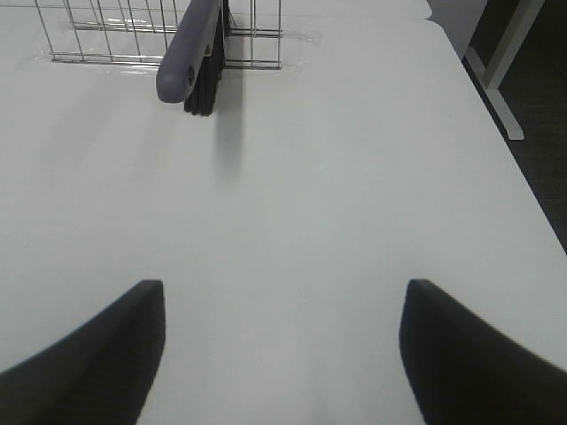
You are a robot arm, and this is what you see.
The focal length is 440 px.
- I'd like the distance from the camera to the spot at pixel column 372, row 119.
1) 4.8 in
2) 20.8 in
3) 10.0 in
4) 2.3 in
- 2
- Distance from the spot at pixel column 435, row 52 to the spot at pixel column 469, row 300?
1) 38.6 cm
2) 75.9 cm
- 1
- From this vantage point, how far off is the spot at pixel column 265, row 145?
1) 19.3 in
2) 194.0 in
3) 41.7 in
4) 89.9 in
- 1
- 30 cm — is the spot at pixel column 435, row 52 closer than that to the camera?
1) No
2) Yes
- 1
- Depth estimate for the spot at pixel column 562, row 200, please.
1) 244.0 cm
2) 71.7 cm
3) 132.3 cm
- 3
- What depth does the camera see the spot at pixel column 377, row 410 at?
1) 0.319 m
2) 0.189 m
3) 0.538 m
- 1
